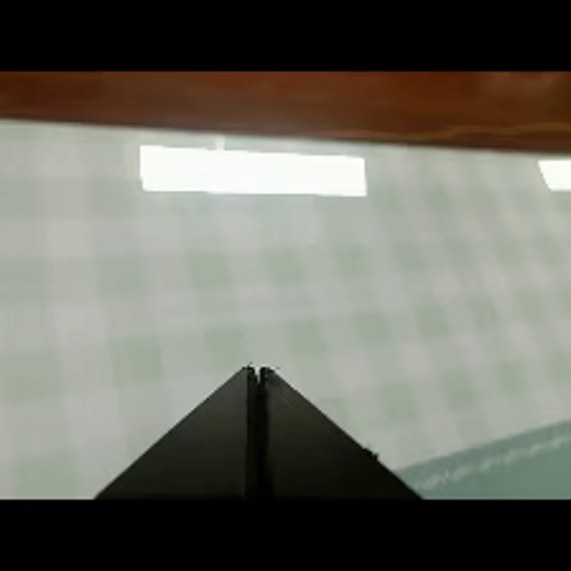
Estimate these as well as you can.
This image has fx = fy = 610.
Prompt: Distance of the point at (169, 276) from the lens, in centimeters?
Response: ~51.5 cm

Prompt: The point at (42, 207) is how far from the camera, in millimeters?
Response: ~492 mm

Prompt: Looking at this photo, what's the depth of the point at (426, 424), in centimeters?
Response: ~56.0 cm

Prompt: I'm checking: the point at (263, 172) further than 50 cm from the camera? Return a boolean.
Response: true

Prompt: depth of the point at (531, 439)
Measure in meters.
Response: ~0.605 m

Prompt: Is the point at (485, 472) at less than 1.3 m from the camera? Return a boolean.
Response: true

